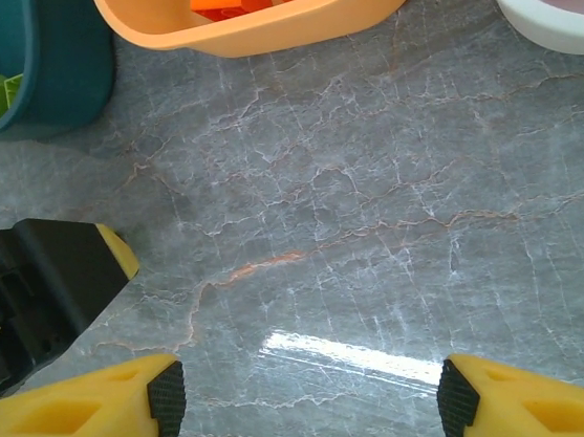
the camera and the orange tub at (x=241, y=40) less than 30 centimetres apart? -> Yep
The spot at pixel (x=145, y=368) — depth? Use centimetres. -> From the lens, the spot at pixel (x=145, y=368) is about 8.2 centimetres away.
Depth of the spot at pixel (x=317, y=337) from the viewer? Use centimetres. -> The distance from the camera to the spot at pixel (x=317, y=337) is 23.3 centimetres.
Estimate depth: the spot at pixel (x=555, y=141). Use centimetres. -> From the lens, the spot at pixel (x=555, y=141) is about 17.2 centimetres away.
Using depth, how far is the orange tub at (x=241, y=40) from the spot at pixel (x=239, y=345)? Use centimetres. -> In the real scene, the orange tub at (x=241, y=40) and the spot at pixel (x=239, y=345) are separated by 17.6 centimetres, point to point.
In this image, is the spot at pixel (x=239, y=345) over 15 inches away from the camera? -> Nope
